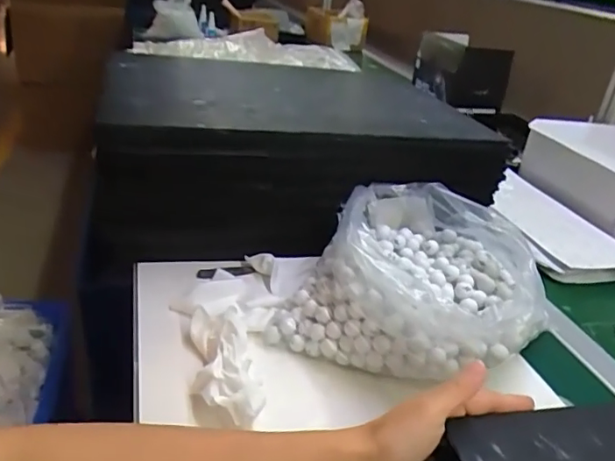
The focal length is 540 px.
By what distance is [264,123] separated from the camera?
24.69 inches

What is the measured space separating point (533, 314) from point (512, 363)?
0.354 feet

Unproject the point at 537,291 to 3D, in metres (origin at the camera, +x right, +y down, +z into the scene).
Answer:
(0.196, 0.052, 0.461)

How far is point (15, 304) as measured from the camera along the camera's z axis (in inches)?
37.33

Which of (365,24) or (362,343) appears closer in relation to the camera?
(362,343)

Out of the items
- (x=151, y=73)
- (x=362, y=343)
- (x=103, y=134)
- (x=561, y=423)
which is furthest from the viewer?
(x=151, y=73)

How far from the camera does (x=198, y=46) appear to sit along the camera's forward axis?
1.02 meters

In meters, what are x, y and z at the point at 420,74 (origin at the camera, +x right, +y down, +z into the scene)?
(0.281, -0.387, 1.339)

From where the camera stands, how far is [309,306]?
0.52 meters

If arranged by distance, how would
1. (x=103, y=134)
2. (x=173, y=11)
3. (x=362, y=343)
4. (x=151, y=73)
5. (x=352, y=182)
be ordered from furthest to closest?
(x=173, y=11), (x=151, y=73), (x=352, y=182), (x=103, y=134), (x=362, y=343)

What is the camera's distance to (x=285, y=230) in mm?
686

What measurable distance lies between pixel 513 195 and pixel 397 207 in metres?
0.40

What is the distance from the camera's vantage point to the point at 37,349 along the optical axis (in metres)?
0.88

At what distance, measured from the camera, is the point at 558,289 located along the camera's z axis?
2.489ft

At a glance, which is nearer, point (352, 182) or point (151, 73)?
point (352, 182)

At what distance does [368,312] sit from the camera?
0.47m

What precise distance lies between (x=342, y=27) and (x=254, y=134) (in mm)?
1485

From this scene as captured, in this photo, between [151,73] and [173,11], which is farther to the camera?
[173,11]

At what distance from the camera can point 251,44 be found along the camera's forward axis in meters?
1.13

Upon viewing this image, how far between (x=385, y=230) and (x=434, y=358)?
190 mm

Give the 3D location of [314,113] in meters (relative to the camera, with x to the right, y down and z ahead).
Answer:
(0.008, -0.134, 0.620)

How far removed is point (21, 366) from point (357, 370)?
0.59 meters

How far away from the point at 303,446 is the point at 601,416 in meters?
0.23
